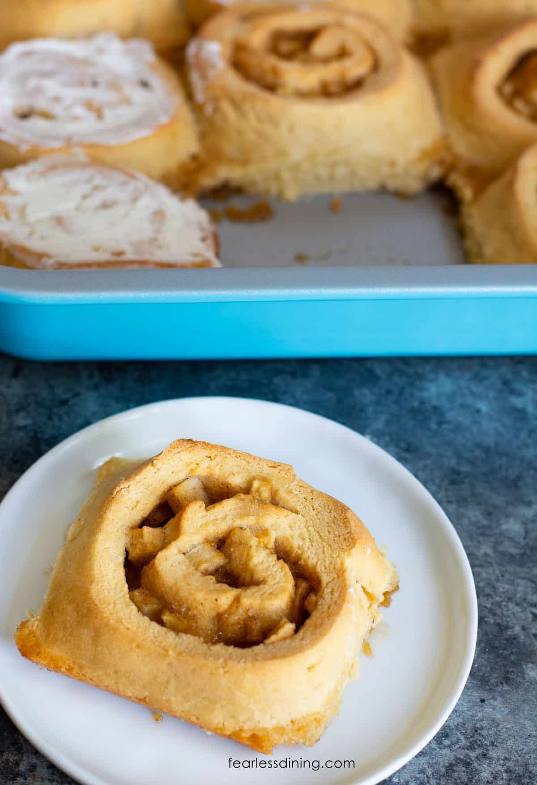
> I'd like the distance from the camera to the apple cinnamon roll near (x=214, y=593). (Unit: meters) No need to be exact.
about 0.30m
> Estimate how far from the lens point (x=248, y=104) is. (Unit: meters) No need to be exact.
about 0.44m
> Going by depth from the camera, is point (x=366, y=235) the nearer one relative to point (x=17, y=344)? Answer yes or no.
no
> How far would I have to move to get from point (x=17, y=344) to the apple cinnamon roll near (x=214, y=593) in a straight line, in meters? No need to be exact.
about 0.12m
> i need the depth for point (x=215, y=533)
(Unit: meters) No need to be exact.
about 0.32m
